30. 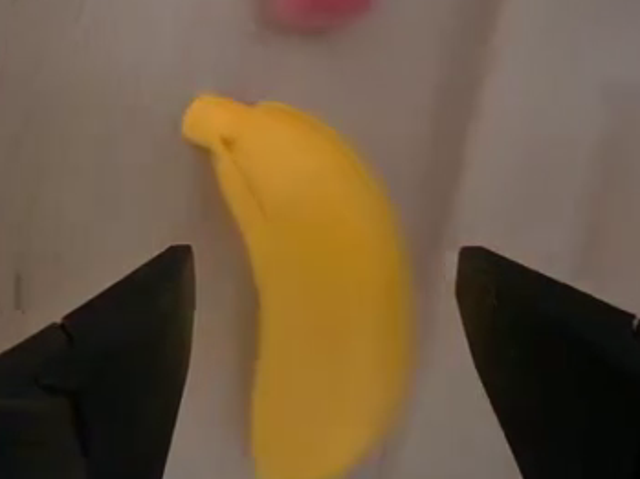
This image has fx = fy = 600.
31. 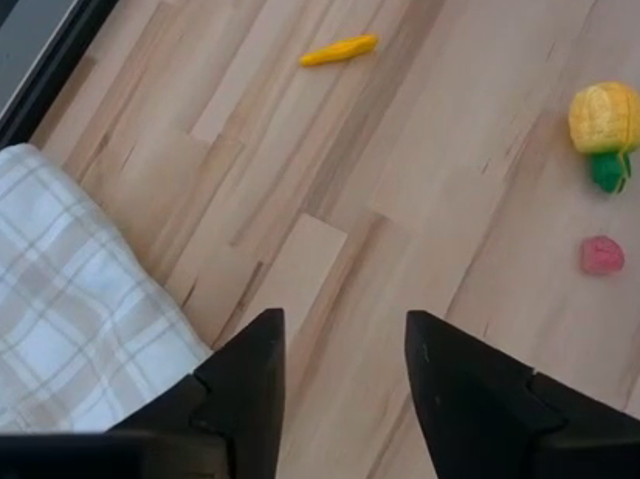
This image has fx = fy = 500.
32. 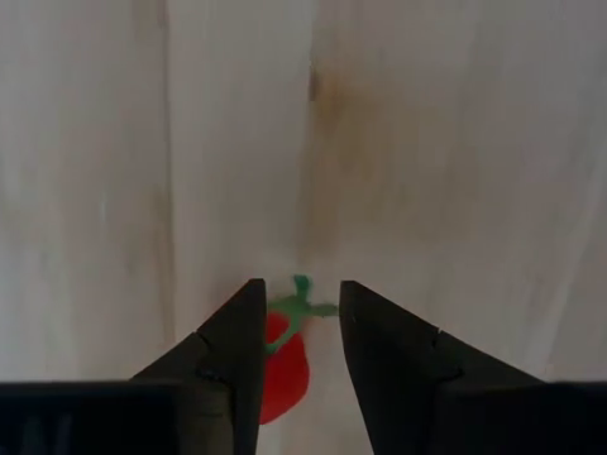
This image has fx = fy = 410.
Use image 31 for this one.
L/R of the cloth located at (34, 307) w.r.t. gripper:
Left.
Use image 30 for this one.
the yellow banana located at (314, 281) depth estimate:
13.3 centimeters.
